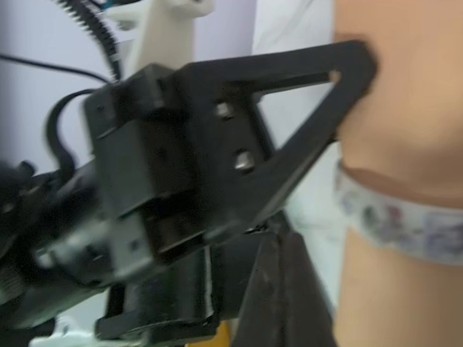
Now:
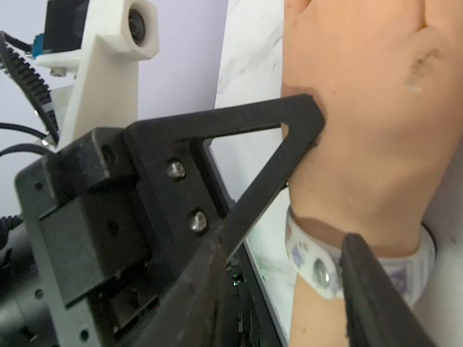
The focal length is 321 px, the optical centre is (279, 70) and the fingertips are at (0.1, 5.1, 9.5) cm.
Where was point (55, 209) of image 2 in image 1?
[112, 130]
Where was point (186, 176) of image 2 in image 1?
[233, 117]
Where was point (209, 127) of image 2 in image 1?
[257, 71]
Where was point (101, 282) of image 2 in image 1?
[151, 198]
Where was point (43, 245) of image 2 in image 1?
[102, 162]
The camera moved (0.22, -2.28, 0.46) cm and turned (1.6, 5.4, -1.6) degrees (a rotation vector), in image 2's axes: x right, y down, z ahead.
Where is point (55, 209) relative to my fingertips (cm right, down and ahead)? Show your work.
Match in image 1: (112, 130)
Lens distortion: small
With the camera's turn undone = (112, 130) rotated by (-1.6, -5.4, 1.6) degrees = (68, 138)
Parallax in y = 138 - 209 = -71 px
Pixels from centre = 138 - 70 = 68 px
Depth = (focal length · move down - pixels from centre · move ahead) / parallax = (321 · (-2.28) - 68 · 0.46) / (-71) = (-731.88 - 31.28) / (-71) = -763.16 / (-71) = 10.7 cm
Right of the camera ≈ -7.5 cm
Down from the camera ≈ 4.3 cm
Offset = (right, down, depth) - fingertips = (-7.5, 4.3, 10.7) - (0.1, 5.1, 9.5) = (-7.6, -0.8, 1.2) cm
Would closing now pinch that exact spot? no
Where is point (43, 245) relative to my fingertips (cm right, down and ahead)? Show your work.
Match in image 1: (102, 162)
Lens distortion: small
With the camera's turn undone = (102, 162) rotated by (-1.6, -5.4, 1.6) degrees = (56, 172)
Parallax in y = 172 - 245 = -73 px
Pixels from centre = 172 - 70 = 102 px
Depth = (focal length · move down - pixels from centre · move ahead) / parallax = (321 · (-2.28) - 102 · 0.46) / (-73) = (-731.88 - 46.92) / (-73) = -778.8 / (-73) = 10.7 cm
Right of the camera ≈ -7.9 cm
Down from the camera ≈ 5.5 cm
Offset = (right, down, depth) - fingertips = (-7.9, 5.5, 10.7) - (0.1, 5.1, 9.5) = (-8.0, 0.4, 1.2) cm
Would closing now pinch that exact spot? no
